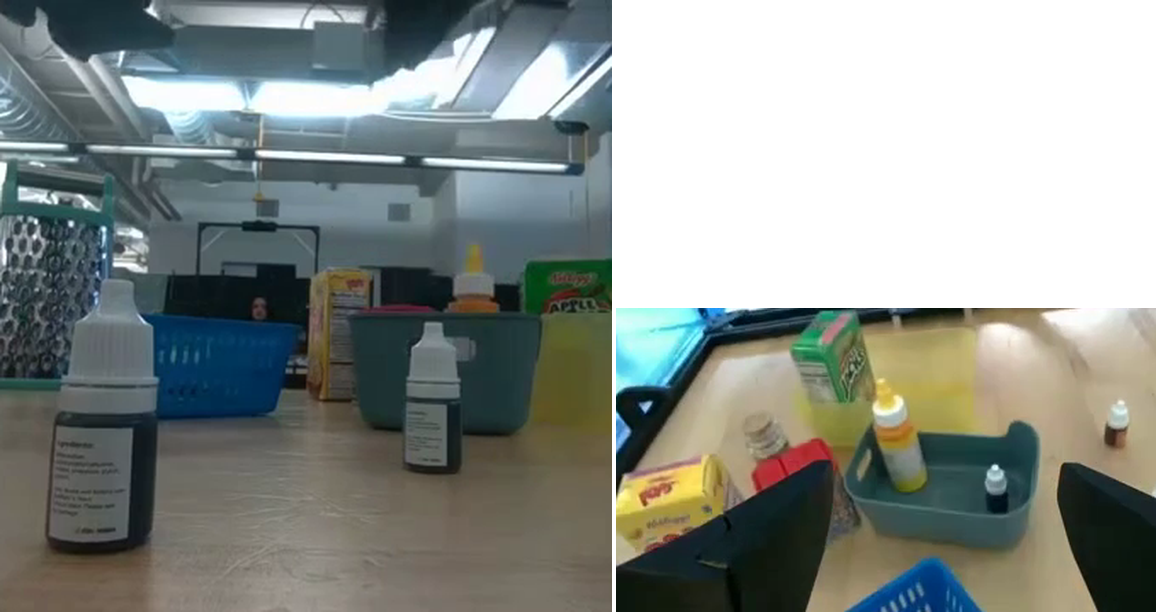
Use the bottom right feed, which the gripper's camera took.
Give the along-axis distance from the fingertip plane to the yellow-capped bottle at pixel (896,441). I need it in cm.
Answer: Looks like 25.0 centimetres.
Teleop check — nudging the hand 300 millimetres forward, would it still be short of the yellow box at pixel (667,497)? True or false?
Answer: false
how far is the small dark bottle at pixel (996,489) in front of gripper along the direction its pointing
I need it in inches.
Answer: Around 8.8 inches to go.
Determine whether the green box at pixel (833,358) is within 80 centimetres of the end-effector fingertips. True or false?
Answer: true
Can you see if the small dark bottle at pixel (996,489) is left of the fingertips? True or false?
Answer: false
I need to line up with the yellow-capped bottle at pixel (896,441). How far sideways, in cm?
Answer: My estimate is 1.6 centimetres left.
